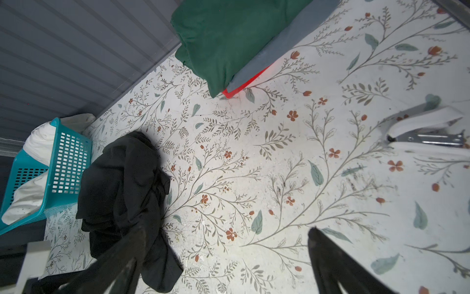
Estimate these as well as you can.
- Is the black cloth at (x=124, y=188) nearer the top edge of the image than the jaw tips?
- Yes
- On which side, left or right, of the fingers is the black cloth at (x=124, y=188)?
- Left
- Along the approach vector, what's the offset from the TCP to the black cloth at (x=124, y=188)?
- 7.9 in
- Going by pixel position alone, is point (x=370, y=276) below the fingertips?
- Yes
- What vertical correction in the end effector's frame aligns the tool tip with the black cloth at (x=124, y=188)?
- Down 5.5 in
